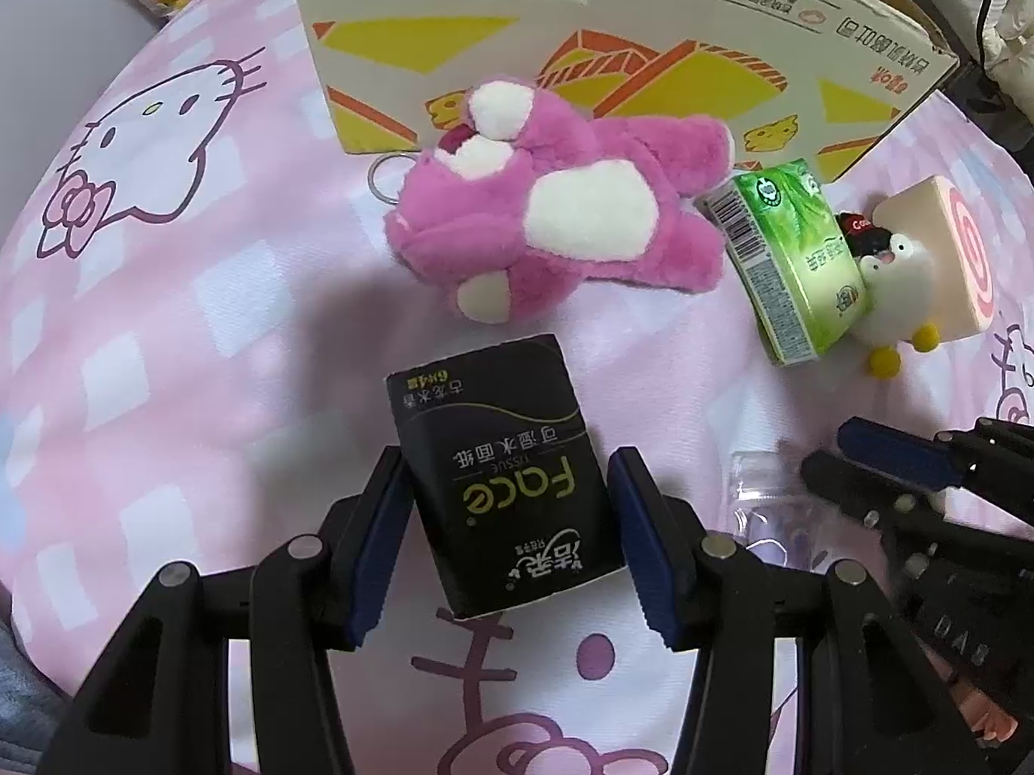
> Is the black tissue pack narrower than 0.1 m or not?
yes
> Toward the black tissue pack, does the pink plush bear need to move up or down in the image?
down
